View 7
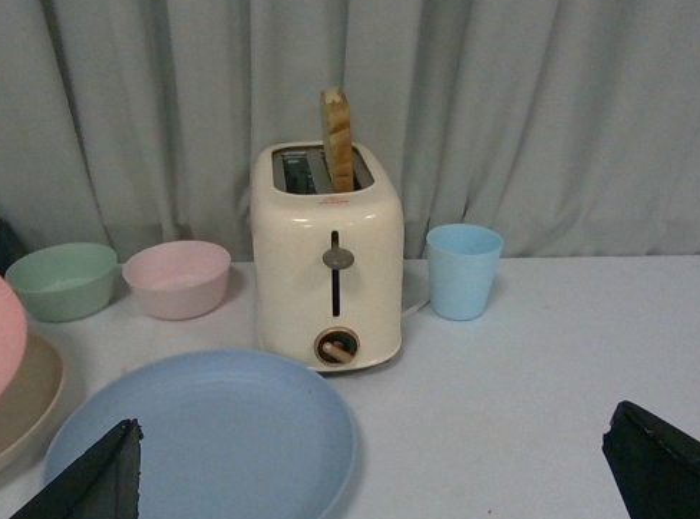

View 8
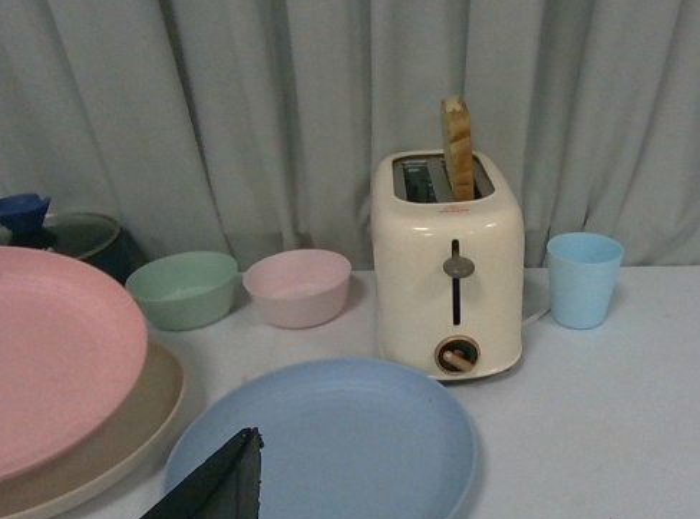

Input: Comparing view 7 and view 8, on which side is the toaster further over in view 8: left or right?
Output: Right.
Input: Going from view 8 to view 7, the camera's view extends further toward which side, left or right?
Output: Right.
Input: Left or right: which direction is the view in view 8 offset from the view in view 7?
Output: Left.
